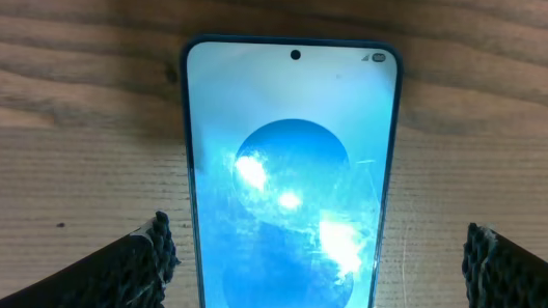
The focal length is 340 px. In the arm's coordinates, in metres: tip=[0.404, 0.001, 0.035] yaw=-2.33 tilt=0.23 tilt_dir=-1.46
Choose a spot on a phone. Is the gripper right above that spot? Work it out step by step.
Phone: pixel (291, 100)
Spot straight below the gripper: (306, 190)
Error right in the image ~ -0.005 m
Error up in the image ~ 0.035 m
Image right, in the arm's axes = (cos(yaw), sin(yaw)) = (cos(-2.33), sin(-2.33)) = (-0.688, -0.725)
Image up, in the arm's axes = (-sin(yaw), cos(yaw)) = (0.725, -0.688)
Move = error right * image right + error up * image up = -0.005 * (-0.688, -0.725) + 0.035 * (0.725, -0.688) = (0.029, -0.020) m
Target = tip + move = (0.404, 0.001) + (0.029, -0.020) = (0.433, -0.019) m
Length of the move = sqrt(0.029**2 + (-0.020)**2) = 0.035 m
Lined up (within 0.02 m)? 0.035 >= 0.02, so no
